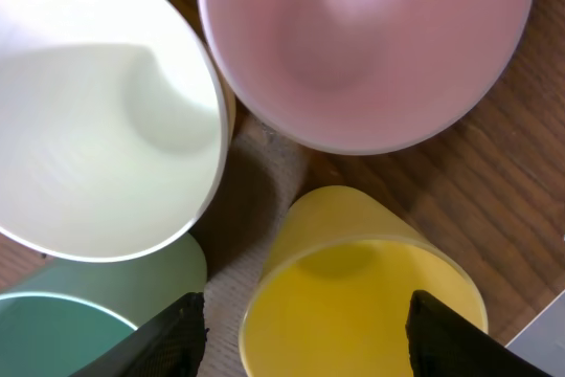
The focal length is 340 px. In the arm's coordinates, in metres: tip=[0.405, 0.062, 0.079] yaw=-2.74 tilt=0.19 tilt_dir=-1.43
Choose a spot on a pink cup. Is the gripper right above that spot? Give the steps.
Pink cup: at (360, 72)
Spot straight below the gripper: (288, 212)
Offset right in the picture ≈ 0.034 m
Offset up in the picture ≈ 0.068 m
Picture right, in the arm's axes = (cos(yaw), sin(yaw)) = (cos(-2.74), sin(-2.74)) = (-0.920, -0.391)
Picture up, in the arm's axes = (-sin(yaw), cos(yaw)) = (0.391, -0.920)
Move = offset right · picture right + offset up · picture up = 0.034 · (-0.920, -0.391) + 0.068 · (0.391, -0.920) = (-0.005, -0.076) m
Goal = tip + move = (0.405, 0.062) + (-0.005, -0.076) = (0.400, -0.014) m
Length of the move = √((-0.005)² + (-0.076)²) = 0.076 m
Lined up (within 0.02 m)? 0.076 ≥ 0.02, so no
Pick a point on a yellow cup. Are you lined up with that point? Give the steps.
Yellow cup: at (351, 262)
Spot straight below the gripper: (288, 212)
Offset right in the picture ≈ 0.034 m
Offset up in the picture ≈ -0.032 m
Picture right, in the arm's axes = (cos(yaw), sin(yaw)) = (cos(-2.74), sin(-2.74)) = (-0.920, -0.391)
Picture up, in the arm's axes = (-sin(yaw), cos(yaw)) = (0.391, -0.920)
Move = offset right · picture right + offset up · picture up = 0.034 · (-0.920, -0.391) + (-0.032) · (0.391, -0.920) = (-0.044, 0.016) m
Goal = tip + move = (0.405, 0.062) + (-0.044, 0.016) = (0.361, 0.078) m
Length of the move = √((-0.044)² + 0.016²) = 0.047 m
Lined up (within 0.02 m)? 0.047 ≥ 0.02, so no
